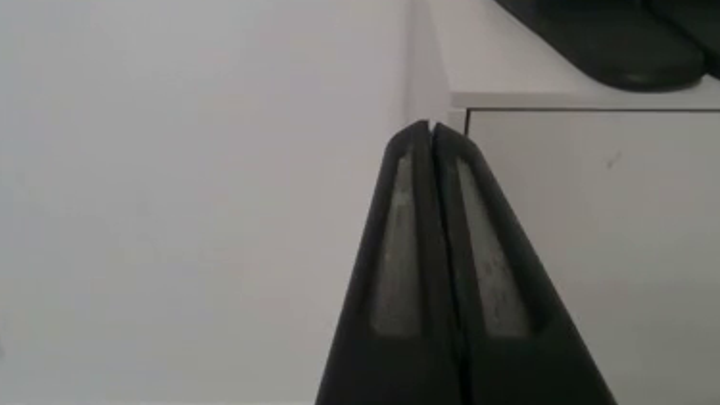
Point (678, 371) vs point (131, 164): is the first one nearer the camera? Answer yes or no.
Yes

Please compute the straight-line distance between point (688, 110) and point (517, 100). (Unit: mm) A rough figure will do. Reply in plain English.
I'd say 80 mm.

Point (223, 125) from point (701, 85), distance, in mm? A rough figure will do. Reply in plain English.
Best guess: 383 mm.

